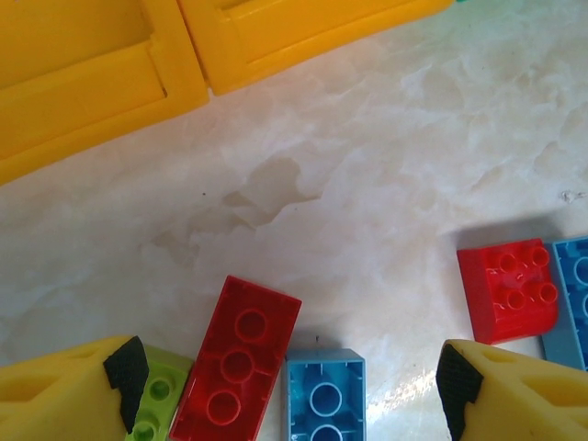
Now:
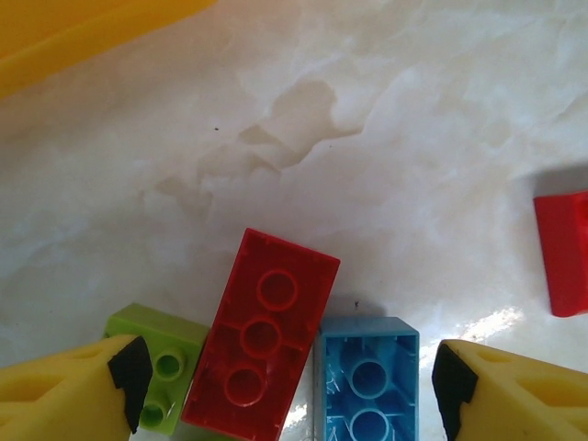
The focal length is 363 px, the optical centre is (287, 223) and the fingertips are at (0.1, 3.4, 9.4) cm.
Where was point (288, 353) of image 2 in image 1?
[260, 378]
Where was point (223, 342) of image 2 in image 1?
[206, 370]
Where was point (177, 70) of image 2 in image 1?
[174, 147]
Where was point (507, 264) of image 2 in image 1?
[438, 304]
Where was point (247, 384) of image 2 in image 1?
[225, 406]
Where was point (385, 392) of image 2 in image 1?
[339, 410]
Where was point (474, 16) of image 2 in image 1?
[406, 110]
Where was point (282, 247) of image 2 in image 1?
[256, 290]
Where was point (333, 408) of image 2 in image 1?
[297, 425]
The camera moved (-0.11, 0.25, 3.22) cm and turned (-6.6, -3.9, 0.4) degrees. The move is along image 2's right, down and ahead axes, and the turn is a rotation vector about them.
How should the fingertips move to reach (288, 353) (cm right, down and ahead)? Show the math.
Same point in image 1: (260, 378)
Lens distortion: small
With the camera's turn undone = (260, 378) rotated by (6.6, 3.9, -0.4) degrees = (286, 330)
Parallax in y = 330 − 353 = -23 px
Pixels from centre = 330 − 223 = 107 px
Depth = (focal length × move down − pixels from centre × move ahead) ÷ parallax = (363 × 0.25 − 107 × 3.22) ÷ (-23) = (90.75 − 344.54) ÷ (-23) = -253.79 ÷ (-23) = 11.0 cm
Right of the camera = (x − centre x) × depth ÷ focal length = (288 − 287) × 11.0 ÷ 363 = 0.0 cm
Down from the camera = (y − centre y) × depth ÷ focal length = (353 − 223) × 11.0 ÷ 363 = 3.9 cm
Offset = (right, down, depth) − fingertips = (0.0, 3.9, 11.0) − (0.1, 3.4, 9.4) = (-0.1, 0.5, 1.6) cm
Is that point where the fingertips would close? maybe
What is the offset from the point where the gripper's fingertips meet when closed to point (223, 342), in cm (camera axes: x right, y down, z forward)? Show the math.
Same point in image 1: (206, 370)
Lens distortion: small
With the camera's turn undone = (206, 370) rotated by (6.6, 3.9, -0.4) degrees = (235, 322)
Parallax in y = 322 − 342 = -20 px
Pixels from centre = 322 − 223 = 99 px
Depth = (focal length × move down − pixels from centre × move ahead) ÷ parallax = (363 × 0.25 − 99 × 3.22) ÷ (-20) = (90.75 − 318.78) ÷ (-20) = -228.03 ÷ (-20) = 11.4 cm
Right of the camera = (x − centre x) × depth ÷ focal length = (223 − 287) × 11.4 ÷ 363 = -2.0 cm
Down from the camera = (y − centre y) × depth ÷ focal length = (342 − 223) × 11.4 ÷ 363 = 3.7 cm
Offset = (right, down, depth) − fingertips = (-2.0, 3.7, 11.4) − (0.1, 3.4, 9.4) = (-2.1, 0.3, 2.0) cm
Is that point where the fingertips would close? no
